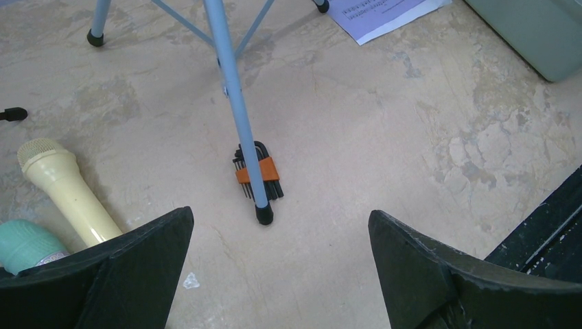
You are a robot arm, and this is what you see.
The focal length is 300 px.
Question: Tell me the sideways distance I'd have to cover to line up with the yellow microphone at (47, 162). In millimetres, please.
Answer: left by 261 millimetres

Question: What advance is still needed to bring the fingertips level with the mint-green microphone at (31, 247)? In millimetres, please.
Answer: about 52 millimetres

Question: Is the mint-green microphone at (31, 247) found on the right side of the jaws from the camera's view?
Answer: no

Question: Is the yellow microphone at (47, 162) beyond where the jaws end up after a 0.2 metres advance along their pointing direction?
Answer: no

